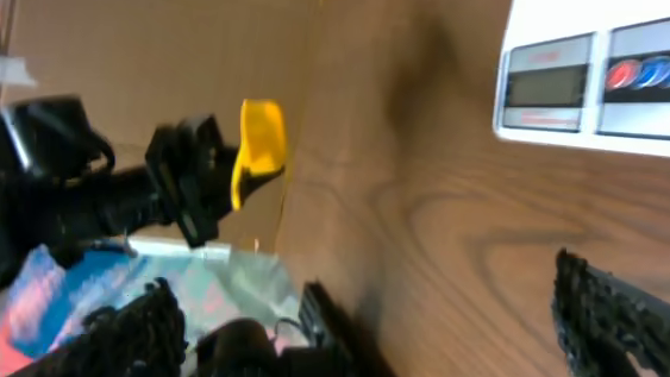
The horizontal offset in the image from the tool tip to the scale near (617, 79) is 13.3 cm right.
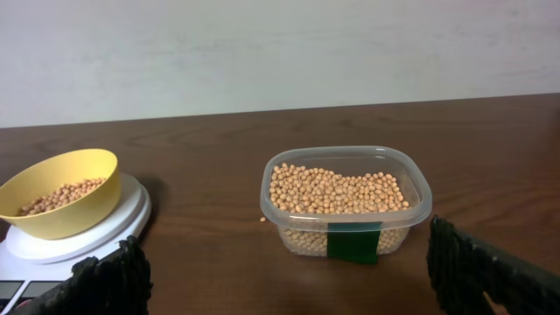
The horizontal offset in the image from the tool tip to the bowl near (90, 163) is 23.9 cm left.
